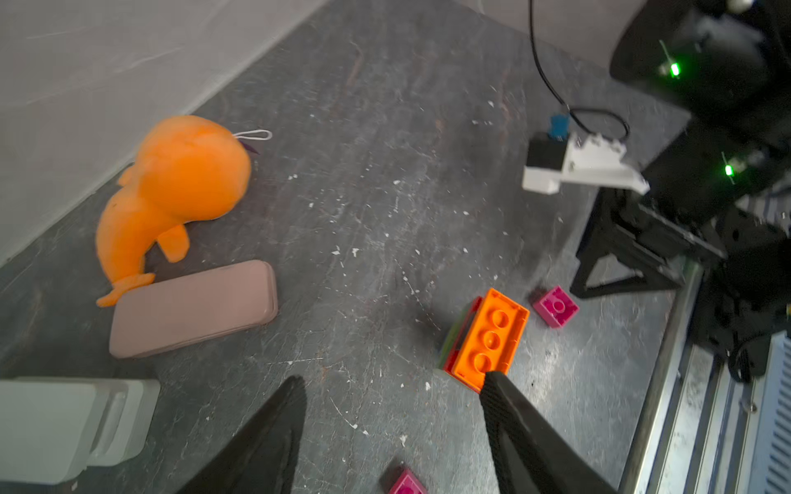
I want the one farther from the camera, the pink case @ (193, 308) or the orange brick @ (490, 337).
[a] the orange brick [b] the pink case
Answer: b
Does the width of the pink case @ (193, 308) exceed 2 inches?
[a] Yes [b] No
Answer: a
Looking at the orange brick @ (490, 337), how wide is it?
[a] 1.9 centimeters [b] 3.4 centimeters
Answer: b
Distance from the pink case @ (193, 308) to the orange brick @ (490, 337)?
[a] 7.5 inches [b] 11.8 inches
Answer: b
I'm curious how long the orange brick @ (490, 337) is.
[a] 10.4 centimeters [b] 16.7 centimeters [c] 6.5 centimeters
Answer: c
